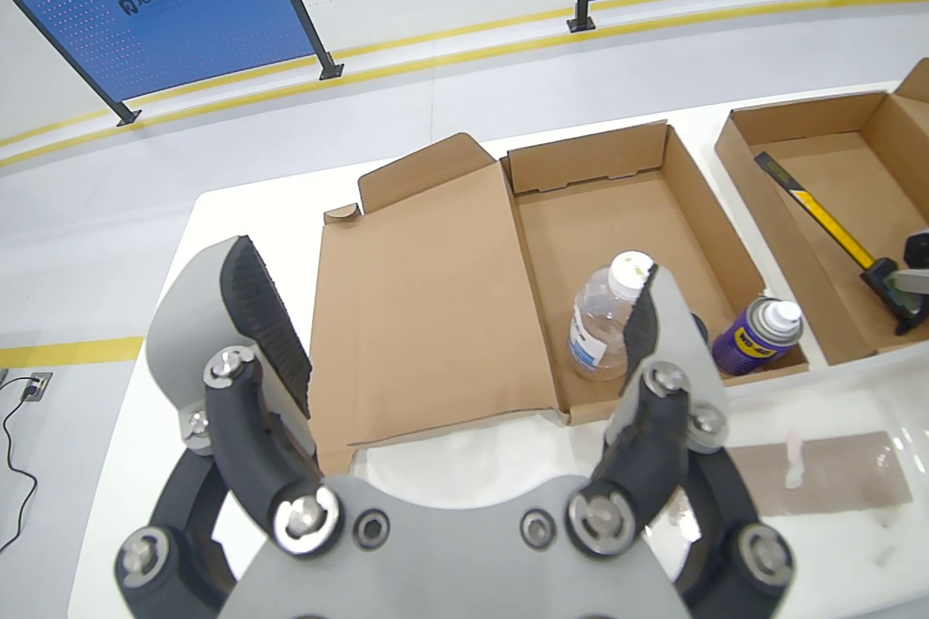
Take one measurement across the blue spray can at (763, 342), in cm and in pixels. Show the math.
True span ≈ 4.7 cm
Endpoints: (739, 314), (777, 359)
Apparent span = sqrt((777 - 739)^2 + (359 - 314)^2) = 59 px
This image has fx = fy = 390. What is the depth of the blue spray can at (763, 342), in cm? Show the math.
Depth = focal length * true span / apparent span = 390 * 4.7 / 59 = 31.1 cm
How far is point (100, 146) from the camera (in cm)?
233.1
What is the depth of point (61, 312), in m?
1.611
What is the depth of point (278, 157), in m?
1.968
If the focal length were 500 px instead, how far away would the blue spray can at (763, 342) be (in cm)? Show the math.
Depth = focal length * true span / apparent span = 500 * 4.7 / 59 = 39.8 cm
